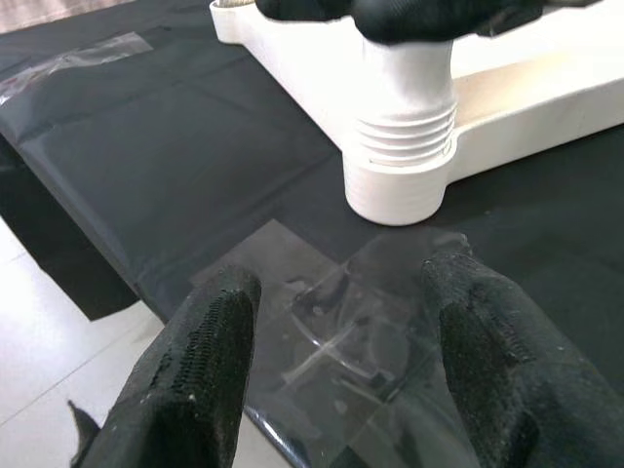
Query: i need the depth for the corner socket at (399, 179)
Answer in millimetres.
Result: 202 millimetres
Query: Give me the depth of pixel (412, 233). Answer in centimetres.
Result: 22.5 centimetres
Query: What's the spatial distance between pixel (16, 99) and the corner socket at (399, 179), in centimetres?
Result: 38.5 centimetres
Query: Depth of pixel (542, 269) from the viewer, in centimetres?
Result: 20.1 centimetres
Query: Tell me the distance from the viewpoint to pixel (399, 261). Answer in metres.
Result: 0.213 metres
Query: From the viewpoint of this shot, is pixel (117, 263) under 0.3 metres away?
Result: yes
